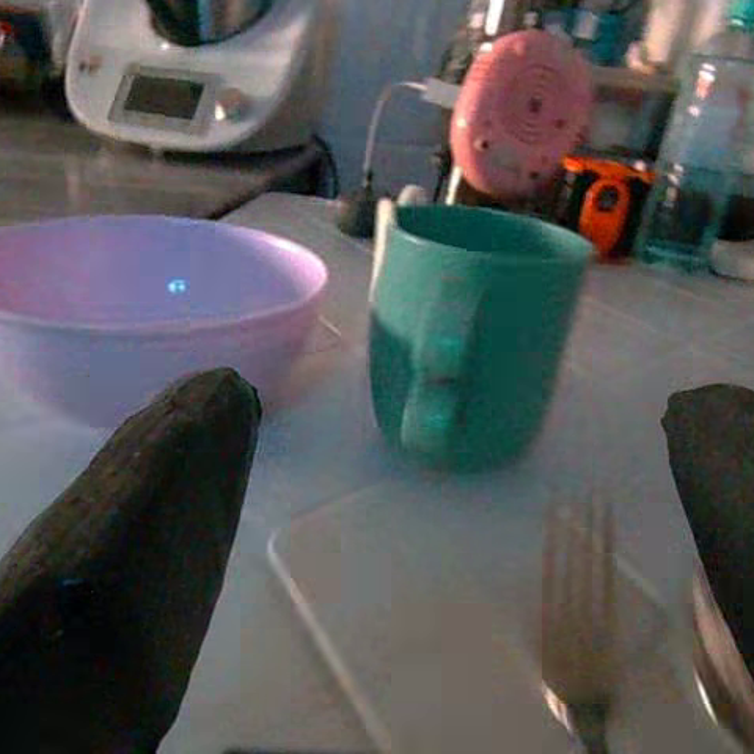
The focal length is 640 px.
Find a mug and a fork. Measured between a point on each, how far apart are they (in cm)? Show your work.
Mug: at (472, 329), depth ≈ 21.2 cm
Fork: at (578, 614), depth ≈ 19.5 cm
Gap across the image ≈ 9.5 cm
Depth gap = 21.2 - 19.5 = 1.7 cm
Distance = √(gap across the image² + depth gap²) = √(9.5² + 1.7²) = 9.7 cm
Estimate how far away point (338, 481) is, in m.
0.244
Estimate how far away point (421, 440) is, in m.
0.233
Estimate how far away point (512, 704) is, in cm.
16.6
